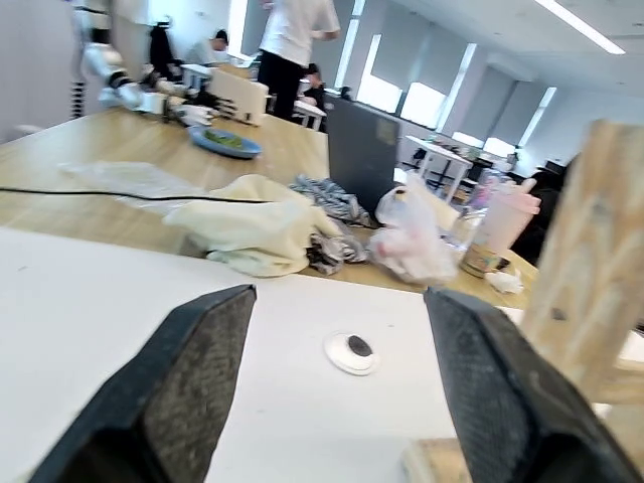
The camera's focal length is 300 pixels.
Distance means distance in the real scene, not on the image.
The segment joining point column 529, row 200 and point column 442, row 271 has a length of 0.243 metres.
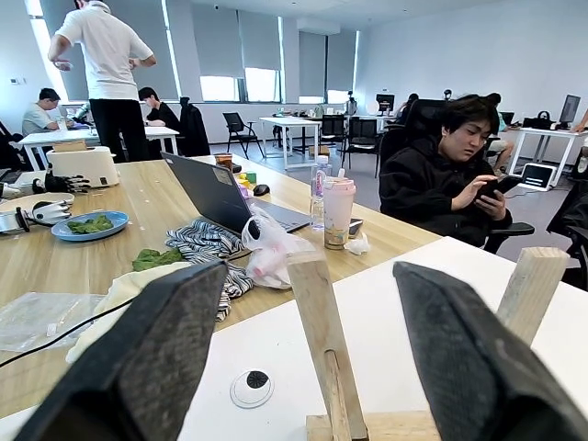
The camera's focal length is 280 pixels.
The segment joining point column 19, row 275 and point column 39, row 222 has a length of 0.292 metres.
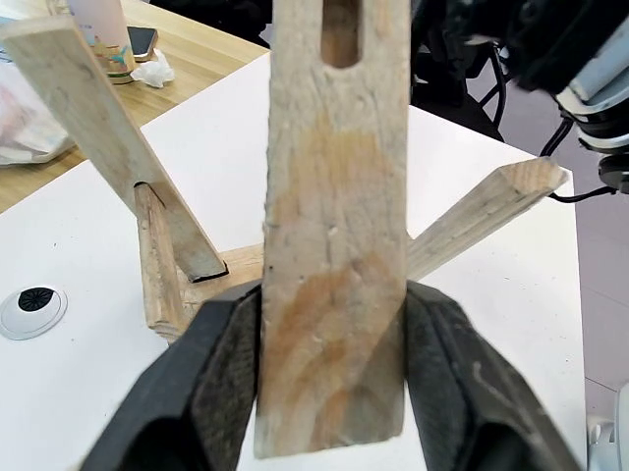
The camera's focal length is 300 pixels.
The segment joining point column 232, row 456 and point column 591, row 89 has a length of 0.287 metres.
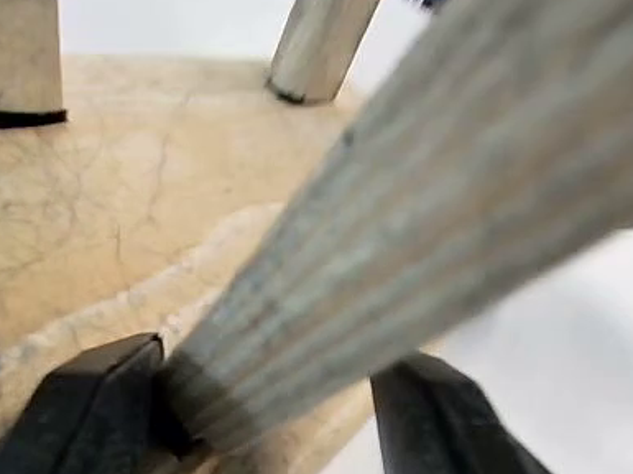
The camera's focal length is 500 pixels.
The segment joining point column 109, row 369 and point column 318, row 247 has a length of 0.035 metres.
